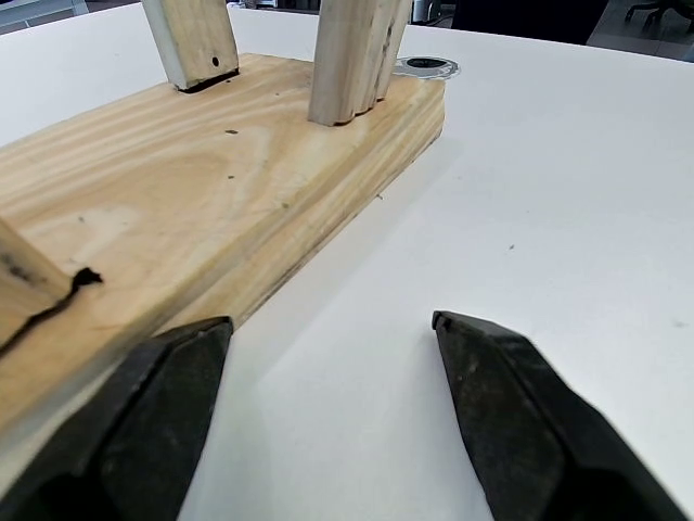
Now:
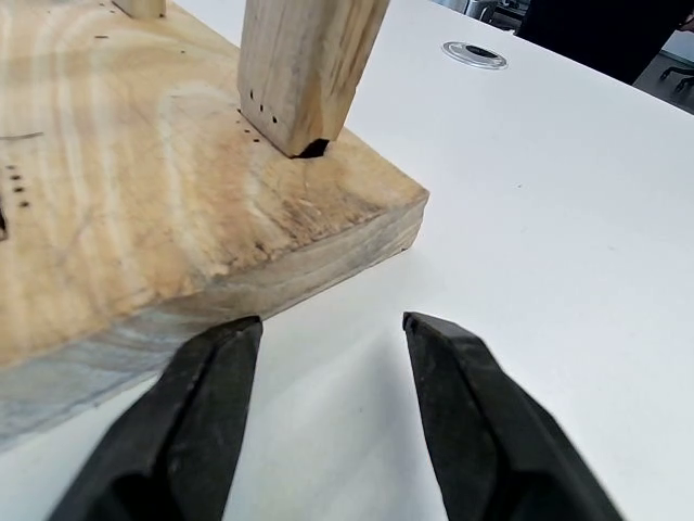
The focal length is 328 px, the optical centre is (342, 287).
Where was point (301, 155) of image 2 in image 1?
moved
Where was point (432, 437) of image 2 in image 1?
on the gripper
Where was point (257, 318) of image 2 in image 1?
on the gripper
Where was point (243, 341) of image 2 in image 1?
on the gripper
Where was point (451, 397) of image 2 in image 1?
on the gripper
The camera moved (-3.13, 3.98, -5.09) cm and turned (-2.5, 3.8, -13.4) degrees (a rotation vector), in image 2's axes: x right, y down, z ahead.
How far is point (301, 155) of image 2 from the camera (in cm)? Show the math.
Same point in image 1: it moved, so can't triangulate
Depth ~ 12.6 cm
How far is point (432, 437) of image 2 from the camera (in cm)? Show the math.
Same point in image 1: it moves with the camera, so can't triangulate
Depth ~ 7.8 cm
